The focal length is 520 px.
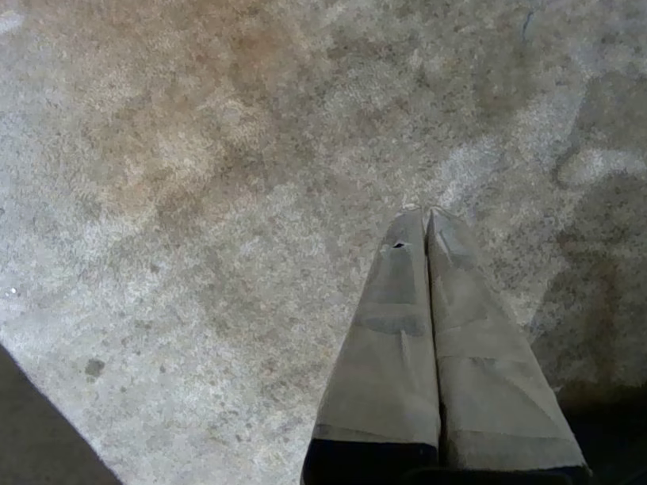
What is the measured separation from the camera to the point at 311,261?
0.494 meters

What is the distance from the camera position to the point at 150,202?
0.504m

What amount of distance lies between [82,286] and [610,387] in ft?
1.763

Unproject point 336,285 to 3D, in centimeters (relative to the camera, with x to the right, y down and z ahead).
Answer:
(1.4, 4.2, 49.6)

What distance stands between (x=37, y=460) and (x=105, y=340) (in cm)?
17.7

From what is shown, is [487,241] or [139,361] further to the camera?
[139,361]

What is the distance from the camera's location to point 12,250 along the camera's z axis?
21.23 inches

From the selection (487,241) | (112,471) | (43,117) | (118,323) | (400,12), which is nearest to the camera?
(400,12)

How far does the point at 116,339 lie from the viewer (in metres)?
0.547

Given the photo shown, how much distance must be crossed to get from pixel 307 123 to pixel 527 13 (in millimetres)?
208

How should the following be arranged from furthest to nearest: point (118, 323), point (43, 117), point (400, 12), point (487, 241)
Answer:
point (118, 323) → point (43, 117) → point (487, 241) → point (400, 12)

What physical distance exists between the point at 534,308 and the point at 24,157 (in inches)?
19.85

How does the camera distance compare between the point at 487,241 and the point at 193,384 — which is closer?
the point at 487,241

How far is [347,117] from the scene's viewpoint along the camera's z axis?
456mm

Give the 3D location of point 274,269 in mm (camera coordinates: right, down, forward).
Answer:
(-45, 26, 501)

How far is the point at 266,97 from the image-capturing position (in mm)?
463

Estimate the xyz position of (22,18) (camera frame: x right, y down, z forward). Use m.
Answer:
(-0.262, -0.197, 0.480)

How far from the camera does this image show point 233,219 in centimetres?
49.5

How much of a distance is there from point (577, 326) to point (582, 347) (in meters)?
0.024

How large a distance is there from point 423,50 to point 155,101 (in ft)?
0.794

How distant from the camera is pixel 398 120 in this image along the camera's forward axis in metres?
0.450

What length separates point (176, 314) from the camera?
0.529 metres
